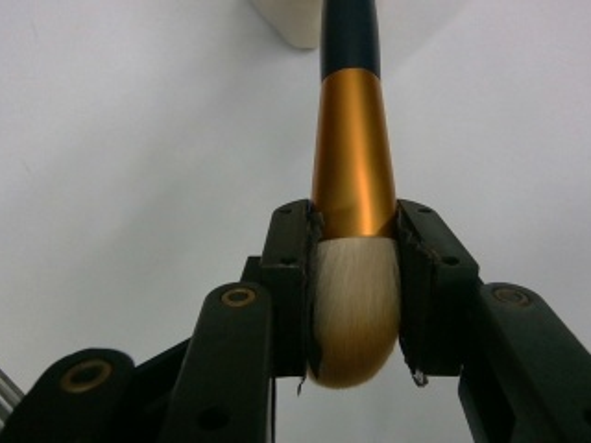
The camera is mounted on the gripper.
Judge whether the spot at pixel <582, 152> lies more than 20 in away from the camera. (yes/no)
No.

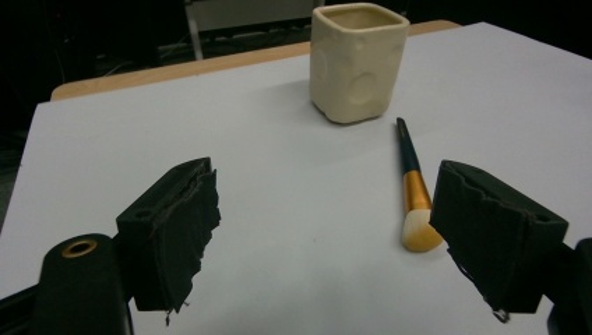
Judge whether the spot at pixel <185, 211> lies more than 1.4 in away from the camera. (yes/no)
Yes.

